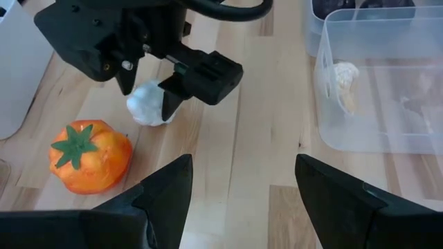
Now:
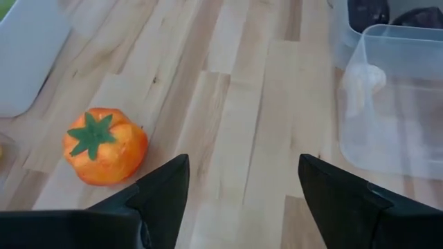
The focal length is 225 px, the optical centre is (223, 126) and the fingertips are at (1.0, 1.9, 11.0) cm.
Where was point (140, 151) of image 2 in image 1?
[123, 157]
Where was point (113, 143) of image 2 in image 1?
[95, 152]
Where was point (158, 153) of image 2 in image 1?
[144, 157]
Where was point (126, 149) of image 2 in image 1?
[108, 156]
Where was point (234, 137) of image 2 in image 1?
[216, 135]
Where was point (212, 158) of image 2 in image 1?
[195, 157]
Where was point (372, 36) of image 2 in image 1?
[335, 21]
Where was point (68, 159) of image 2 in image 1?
[54, 171]
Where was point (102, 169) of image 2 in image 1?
[87, 178]
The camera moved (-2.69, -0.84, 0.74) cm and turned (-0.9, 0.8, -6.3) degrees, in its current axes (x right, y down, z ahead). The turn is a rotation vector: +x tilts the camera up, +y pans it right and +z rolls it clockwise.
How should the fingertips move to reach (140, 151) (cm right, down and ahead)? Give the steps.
Same point in image 1: (123, 157)
Lens distortion: small
Without the rotation = (123, 157) rotated by (0.9, -0.8, 6.3) degrees = (117, 142)
Shift in x = 117 − 140 = -23 px
Pixels from centre = 117 − 223 = -106 px
Depth = (focal length × move right − pixels from centre × move ahead) ÷ shift = (225 × (-2.69) − (-106) × 0.74) ÷ (-23) = (-605.25 − (-78.44)) ÷ (-23) = -526.81 ÷ (-23) = 22.9 cm
Right of the camera = (x − centre x) × depth ÷ focal length = (140 − 223) × 22.9 ÷ 225 = -8.4 cm
Down from the camera = (y − centre y) × depth ÷ focal length = (151 − 126) × 22.9 ÷ 225 = 2.5 cm
From the fingertips = (right, down, depth) − fingertips = (-8.4, 2.5, 22.9) − (1.0, 1.9, 11.0) = (-9.4, 0.6, 11.9) cm
Between the fingers? no
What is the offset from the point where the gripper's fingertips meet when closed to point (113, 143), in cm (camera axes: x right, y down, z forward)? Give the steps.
Same point in image 1: (95, 152)
Lens distortion: small
Without the rotation = (95, 152) rotated by (0.9, -0.8, 6.3) degrees = (89, 134)
Shift in x = 89 − 113 = -24 px
Pixels from centre = 89 − 223 = -134 px
Depth = (focal length × move right − pixels from centre × move ahead) ÷ shift = (225 × (-2.69) − (-134) × 0.74) ÷ (-24) = (-605.25 − (-99.16)) ÷ (-24) = -506.09 ÷ (-24) = 21.1 cm
Right of the camera = (x − centre x) × depth ÷ focal length = (113 − 223) × 21.1 ÷ 225 = -10.3 cm
Down from the camera = (y − centre y) × depth ÷ focal length = (143 − 126) × 21.1 ÷ 225 = 1.6 cm
From the fingertips = (right, down, depth) − fingertips = (-10.3, 1.6, 21.1) − (1.0, 1.9, 11.0) = (-11.3, -0.3, 10.1) cm
Between the fingers? no
